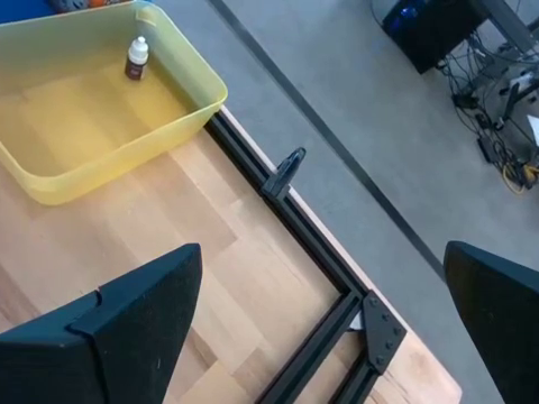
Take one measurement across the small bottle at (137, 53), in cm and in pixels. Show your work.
True span ~ 4.4 cm
Endpoints: (133, 79), (141, 36)
Span in the image = sqrt((141 - 133)**2 + (79 - 36)**2) = 44 px
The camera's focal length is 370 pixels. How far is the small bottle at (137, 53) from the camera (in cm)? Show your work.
Depth = focal length * true span / span in the image = 370 * 4.4 / 44 = 37.0 cm
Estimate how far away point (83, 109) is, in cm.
33.6
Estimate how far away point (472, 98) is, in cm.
251.8
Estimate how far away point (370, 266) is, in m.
1.516
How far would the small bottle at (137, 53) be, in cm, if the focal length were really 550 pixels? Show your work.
Depth = focal length * true span / span in the image = 550 * 4.4 / 44 = 55.0 cm
